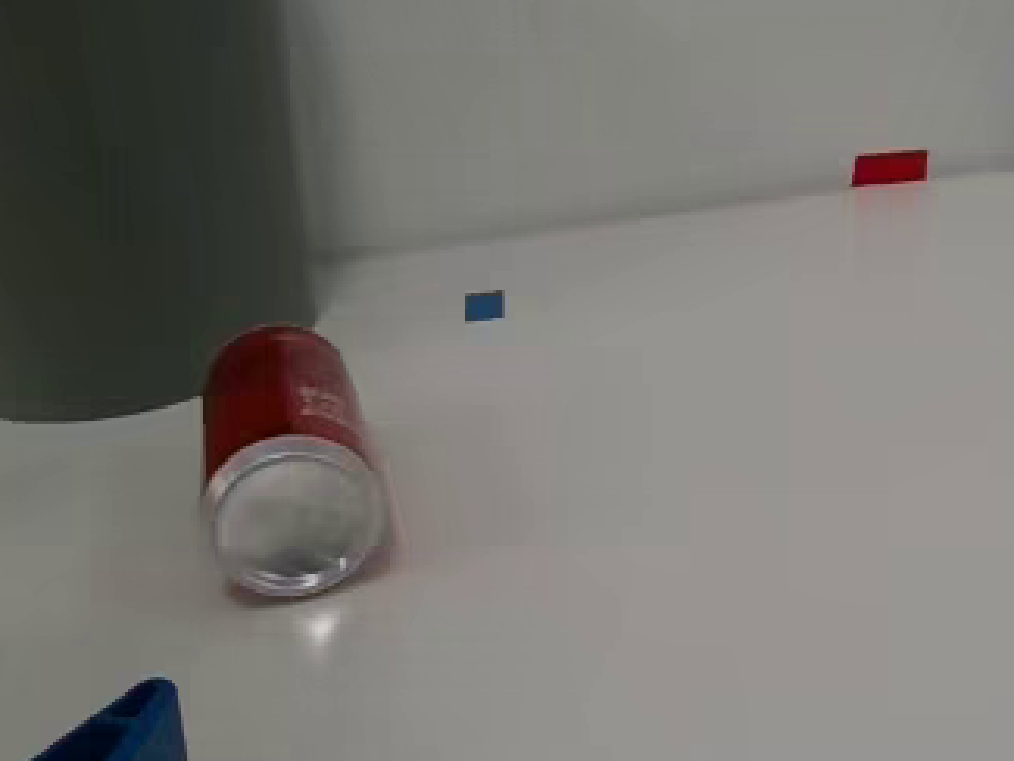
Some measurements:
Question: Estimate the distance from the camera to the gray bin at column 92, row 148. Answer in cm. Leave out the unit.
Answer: 46.5

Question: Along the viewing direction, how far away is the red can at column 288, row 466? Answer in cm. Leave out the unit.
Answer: 34.8

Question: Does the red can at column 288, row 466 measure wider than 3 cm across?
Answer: yes

